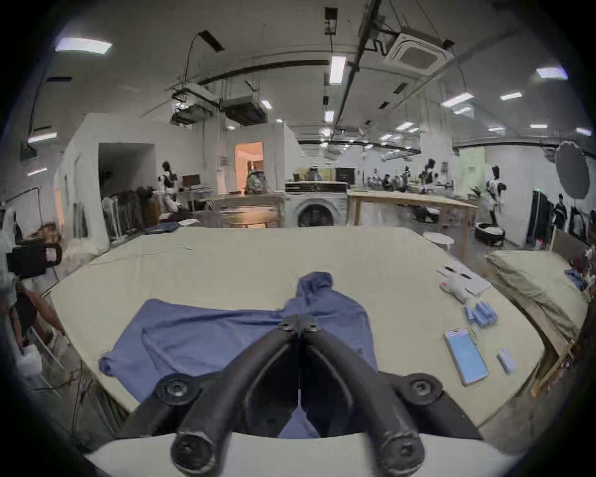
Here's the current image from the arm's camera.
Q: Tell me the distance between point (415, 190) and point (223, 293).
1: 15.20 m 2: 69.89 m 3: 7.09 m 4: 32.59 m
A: 3
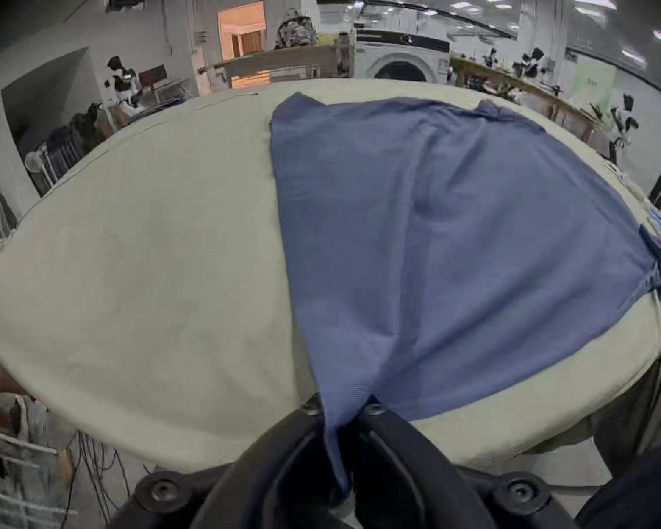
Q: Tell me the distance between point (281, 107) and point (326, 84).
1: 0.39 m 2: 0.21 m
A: 1
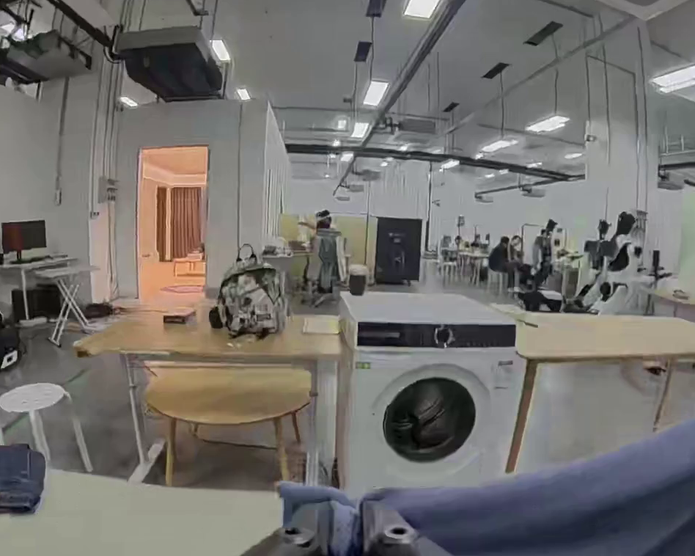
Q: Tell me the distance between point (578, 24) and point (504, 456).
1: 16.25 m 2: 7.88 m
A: 2
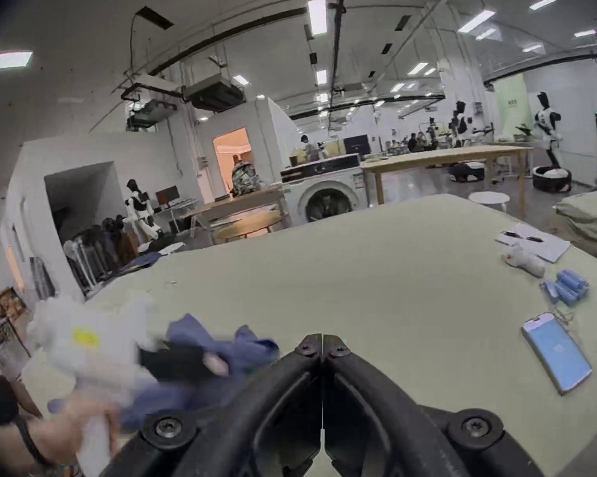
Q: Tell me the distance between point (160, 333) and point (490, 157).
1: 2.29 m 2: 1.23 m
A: 1
